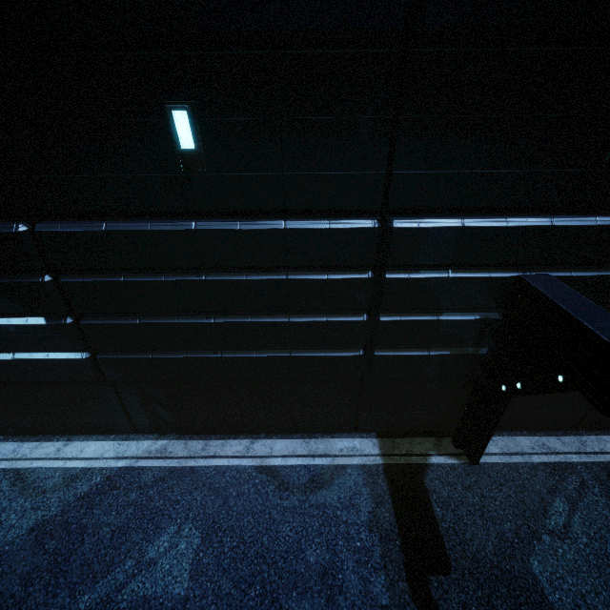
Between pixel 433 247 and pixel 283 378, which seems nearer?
pixel 433 247

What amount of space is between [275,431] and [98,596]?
4475 millimetres

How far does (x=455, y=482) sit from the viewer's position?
23.8 feet

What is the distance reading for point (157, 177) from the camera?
4.87 meters

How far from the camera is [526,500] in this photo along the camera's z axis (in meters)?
6.90

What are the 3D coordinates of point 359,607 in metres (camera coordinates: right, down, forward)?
(0.98, 5.40, 5.44)

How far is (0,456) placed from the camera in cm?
793

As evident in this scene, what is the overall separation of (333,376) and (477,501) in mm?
4311

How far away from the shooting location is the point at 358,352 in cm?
661

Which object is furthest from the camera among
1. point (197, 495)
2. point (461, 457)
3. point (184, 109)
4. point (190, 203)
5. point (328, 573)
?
point (461, 457)

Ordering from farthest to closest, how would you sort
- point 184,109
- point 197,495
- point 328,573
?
point 197,495
point 328,573
point 184,109

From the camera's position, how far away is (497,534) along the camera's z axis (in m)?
6.36

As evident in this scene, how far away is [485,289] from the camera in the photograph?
5750 millimetres

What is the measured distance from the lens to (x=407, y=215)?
17.5ft

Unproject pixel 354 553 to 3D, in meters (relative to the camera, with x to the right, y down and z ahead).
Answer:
(0.98, 4.98, 6.11)

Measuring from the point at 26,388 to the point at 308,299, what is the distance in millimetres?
7310

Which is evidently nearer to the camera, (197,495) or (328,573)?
(328,573)

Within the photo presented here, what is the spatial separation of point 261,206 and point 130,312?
11.2 ft

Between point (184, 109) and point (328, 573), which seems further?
point (328, 573)

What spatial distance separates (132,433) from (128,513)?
2.08 m

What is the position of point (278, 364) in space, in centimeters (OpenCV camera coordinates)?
(-58, 132, 674)

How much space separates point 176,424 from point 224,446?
141 centimetres

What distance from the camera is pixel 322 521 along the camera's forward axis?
659 centimetres
